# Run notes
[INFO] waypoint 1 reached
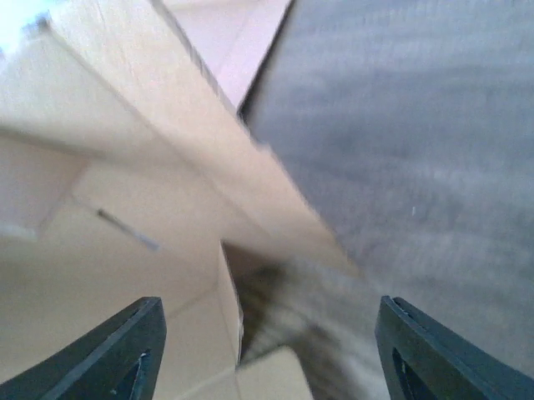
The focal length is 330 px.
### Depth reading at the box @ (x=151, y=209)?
roughly 17.3 cm

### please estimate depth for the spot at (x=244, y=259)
roughly 22.3 cm

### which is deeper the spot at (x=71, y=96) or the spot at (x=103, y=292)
the spot at (x=103, y=292)

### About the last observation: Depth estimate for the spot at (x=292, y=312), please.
roughly 20.5 cm

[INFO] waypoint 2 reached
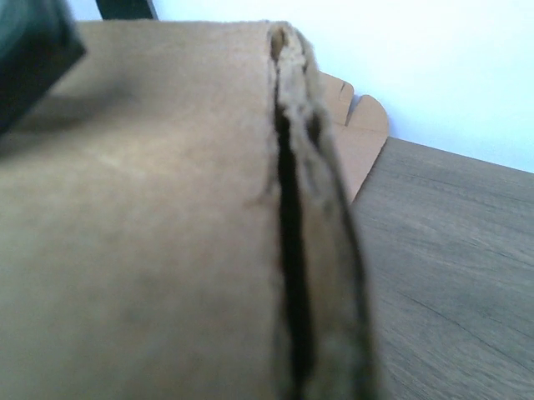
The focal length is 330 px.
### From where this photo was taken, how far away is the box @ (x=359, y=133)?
roughly 43.8 cm

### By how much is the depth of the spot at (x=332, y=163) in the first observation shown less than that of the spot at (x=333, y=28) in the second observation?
20.3 cm

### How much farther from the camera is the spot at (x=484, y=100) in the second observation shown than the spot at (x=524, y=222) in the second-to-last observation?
21.9 cm

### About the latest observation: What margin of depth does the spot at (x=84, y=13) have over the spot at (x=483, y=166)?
roughly 19.6 cm

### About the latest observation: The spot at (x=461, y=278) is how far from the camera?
roughly 24.3 cm

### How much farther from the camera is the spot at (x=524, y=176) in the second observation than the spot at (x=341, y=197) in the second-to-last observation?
13.4 cm

